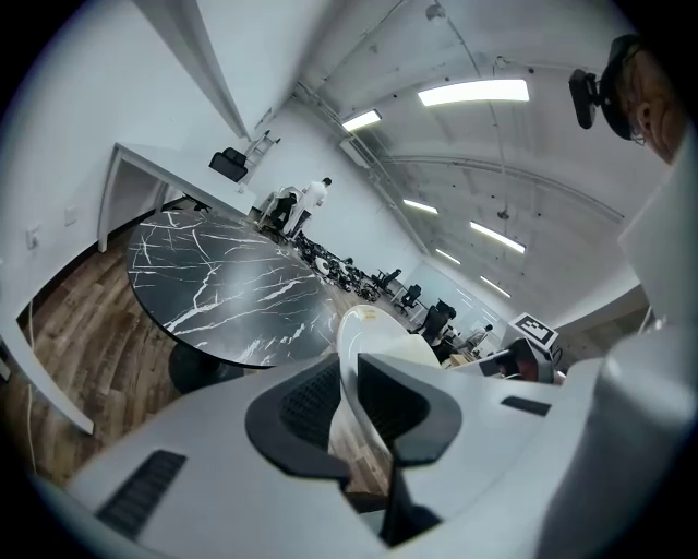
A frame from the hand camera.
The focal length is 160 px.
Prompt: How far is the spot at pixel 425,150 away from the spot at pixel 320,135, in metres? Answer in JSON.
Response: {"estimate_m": 2.69}

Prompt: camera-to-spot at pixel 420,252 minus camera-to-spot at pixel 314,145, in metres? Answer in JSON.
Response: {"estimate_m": 3.78}

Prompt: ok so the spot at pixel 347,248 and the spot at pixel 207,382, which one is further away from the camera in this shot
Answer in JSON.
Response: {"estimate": "spot at pixel 347,248"}

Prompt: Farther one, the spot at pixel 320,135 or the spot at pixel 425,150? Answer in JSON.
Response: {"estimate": "spot at pixel 320,135"}

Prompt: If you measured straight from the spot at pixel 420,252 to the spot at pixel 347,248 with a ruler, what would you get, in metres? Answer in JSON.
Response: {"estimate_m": 3.87}

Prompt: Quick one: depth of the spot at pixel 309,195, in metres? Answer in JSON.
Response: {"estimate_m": 3.18}

